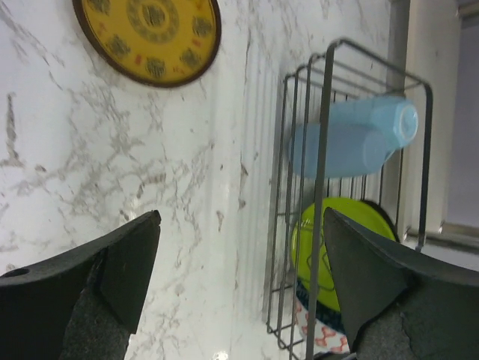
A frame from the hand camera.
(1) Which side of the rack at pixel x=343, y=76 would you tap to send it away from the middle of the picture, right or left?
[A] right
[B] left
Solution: [B]
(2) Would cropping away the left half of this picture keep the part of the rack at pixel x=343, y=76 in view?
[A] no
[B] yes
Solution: [B]
